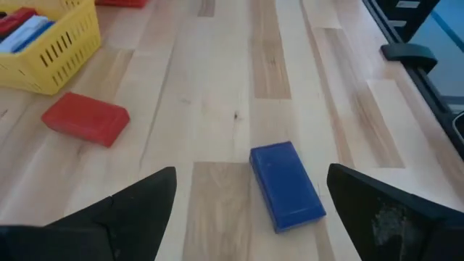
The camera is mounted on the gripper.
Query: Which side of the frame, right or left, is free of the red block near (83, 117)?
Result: Right
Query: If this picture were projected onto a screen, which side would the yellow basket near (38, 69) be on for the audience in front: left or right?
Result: Left
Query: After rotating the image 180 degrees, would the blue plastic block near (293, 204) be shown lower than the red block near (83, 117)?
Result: No
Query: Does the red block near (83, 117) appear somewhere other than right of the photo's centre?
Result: Yes
